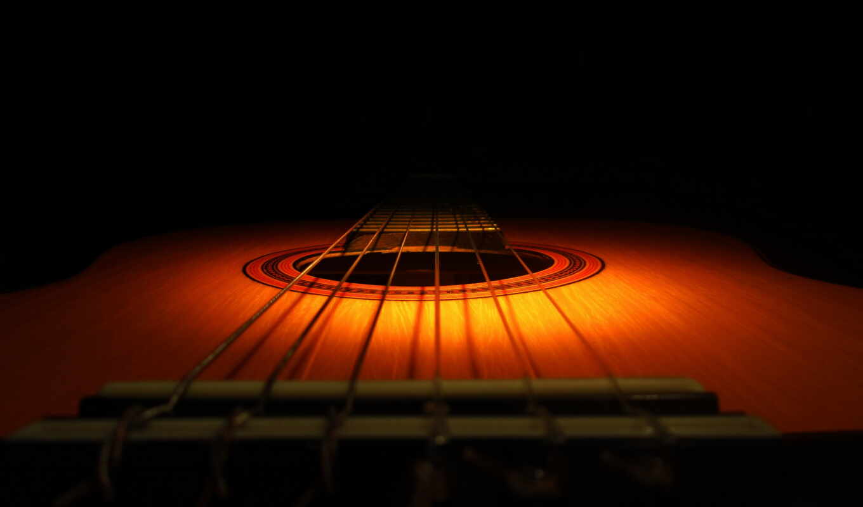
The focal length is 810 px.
What's the z-distance of the sound hole from the camera? (Unit: cm)

27.2

I'd like the distance from the camera to pixel 628,394. (Unit: cm)

12.1

What's the range from the camera to pixel 18,100? (Unit: cm)

32.3

What's the distance from my viewpoint to pixel 852,192? (Unit: cm)

31.1

I need the actual distance from the sound hole at 424,268 to pixel 852,192, not the on-screen one. (Unit: cm)

17.1

Between pixel 517,160 and pixel 628,394, what's the distance? (Unit: cm)

25.1

